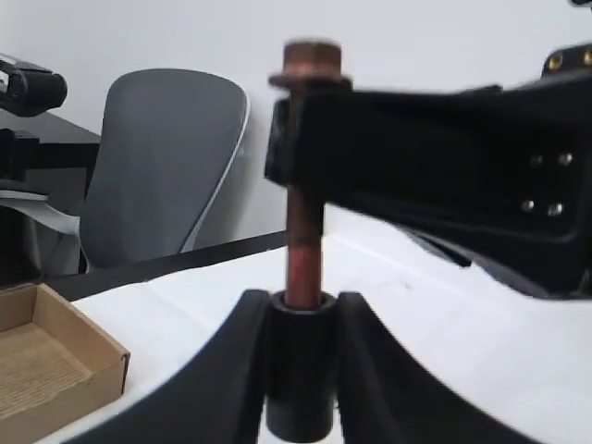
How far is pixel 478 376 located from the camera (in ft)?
1.658

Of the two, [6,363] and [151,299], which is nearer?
[6,363]

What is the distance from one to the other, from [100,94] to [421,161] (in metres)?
1.406

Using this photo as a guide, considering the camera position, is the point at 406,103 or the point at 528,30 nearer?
the point at 406,103

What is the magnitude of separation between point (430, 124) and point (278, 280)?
563 millimetres

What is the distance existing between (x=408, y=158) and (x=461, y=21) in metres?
0.658

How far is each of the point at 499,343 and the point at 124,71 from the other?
1.105 metres

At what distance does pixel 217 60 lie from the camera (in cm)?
100.7

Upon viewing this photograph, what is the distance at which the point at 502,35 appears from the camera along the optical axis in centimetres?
63.7

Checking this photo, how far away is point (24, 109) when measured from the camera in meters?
0.953

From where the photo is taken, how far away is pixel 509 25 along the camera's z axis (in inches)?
24.80

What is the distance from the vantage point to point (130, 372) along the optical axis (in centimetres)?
42.3

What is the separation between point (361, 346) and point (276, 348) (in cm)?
2.7

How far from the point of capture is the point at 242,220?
103.6 centimetres

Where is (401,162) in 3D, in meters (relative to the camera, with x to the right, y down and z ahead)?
(0.024, -0.009, 0.103)

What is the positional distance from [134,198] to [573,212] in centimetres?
101.8

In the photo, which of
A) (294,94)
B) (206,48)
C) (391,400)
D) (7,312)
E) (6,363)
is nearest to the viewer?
(391,400)

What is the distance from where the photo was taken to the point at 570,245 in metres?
0.105

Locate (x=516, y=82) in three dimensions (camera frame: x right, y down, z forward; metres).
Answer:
(0.303, -0.165, 0.635)

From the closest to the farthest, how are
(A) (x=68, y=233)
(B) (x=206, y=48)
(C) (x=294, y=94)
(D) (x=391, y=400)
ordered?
(D) (x=391, y=400), (C) (x=294, y=94), (B) (x=206, y=48), (A) (x=68, y=233)

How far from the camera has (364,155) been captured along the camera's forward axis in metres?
0.100

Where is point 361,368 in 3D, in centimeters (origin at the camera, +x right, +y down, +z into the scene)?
(1.2, 3.0, 8.2)

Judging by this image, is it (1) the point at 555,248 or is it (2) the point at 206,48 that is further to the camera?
(2) the point at 206,48
